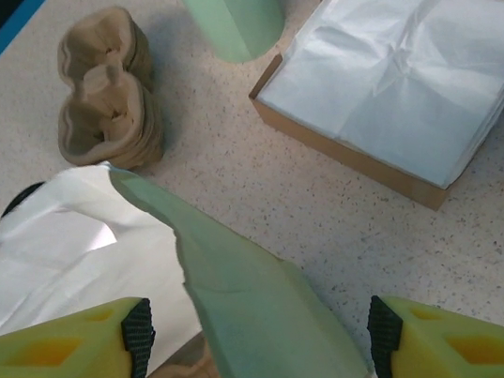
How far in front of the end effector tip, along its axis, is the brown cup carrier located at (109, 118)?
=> ~367 millimetres.
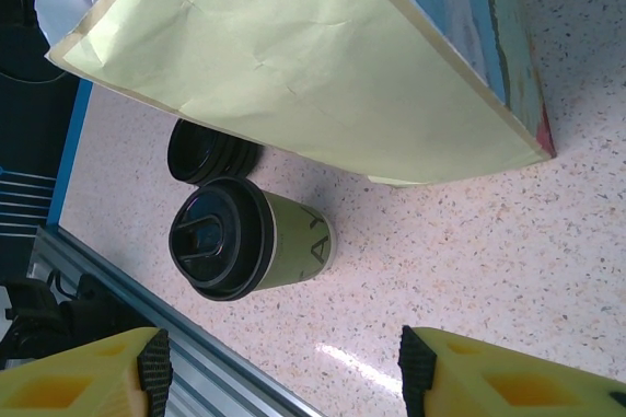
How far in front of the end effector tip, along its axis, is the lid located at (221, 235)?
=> ~174 millimetres.
